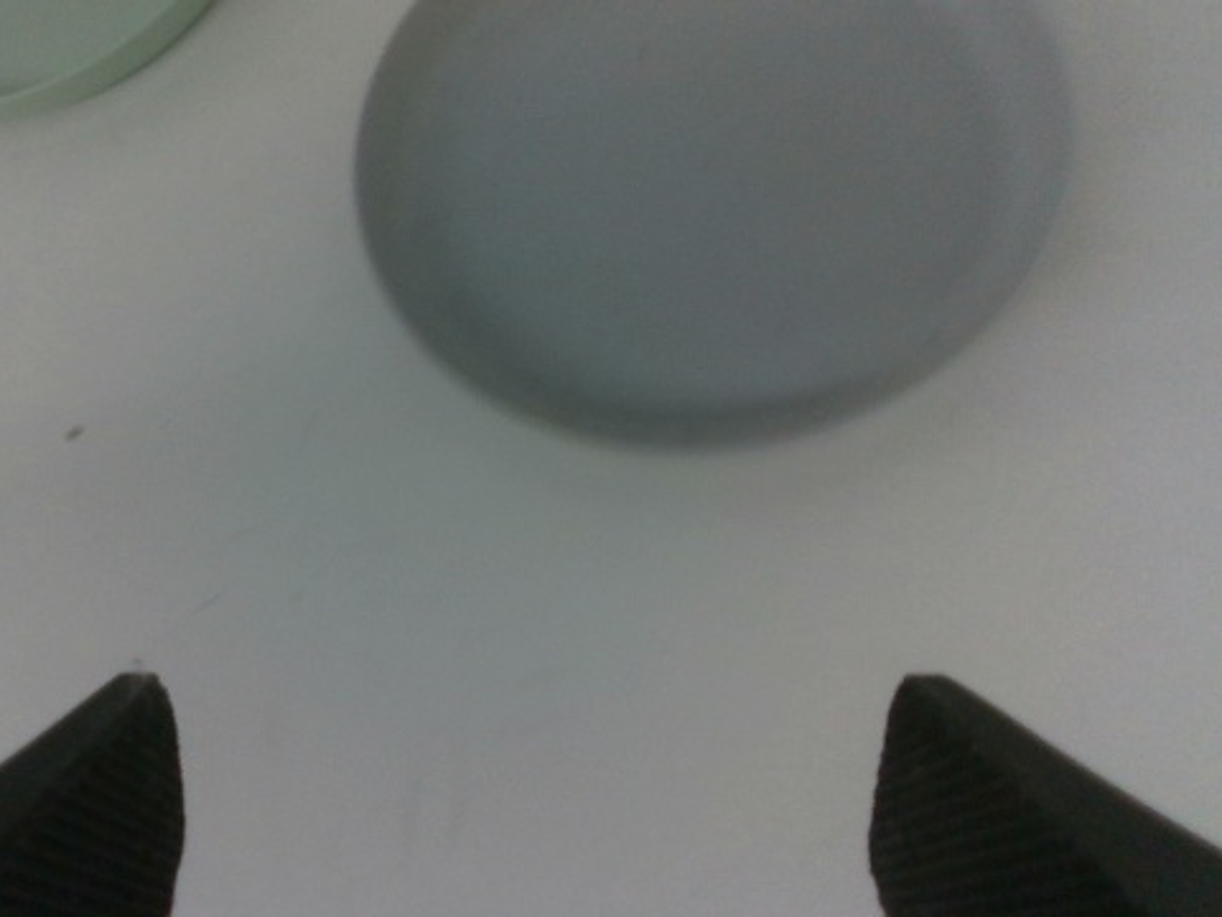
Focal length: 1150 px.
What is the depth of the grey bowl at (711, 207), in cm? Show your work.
Real size ~ 17.9 cm
Opposite edges: (360, 222), (1050, 222)
Size in the image = 1050 - 360 = 690 px
Distance = focal length * real size / size in the image = 1150 * 17.9 / 690 = 29.8 cm
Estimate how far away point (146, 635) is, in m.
0.311
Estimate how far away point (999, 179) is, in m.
0.297
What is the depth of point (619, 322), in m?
0.309
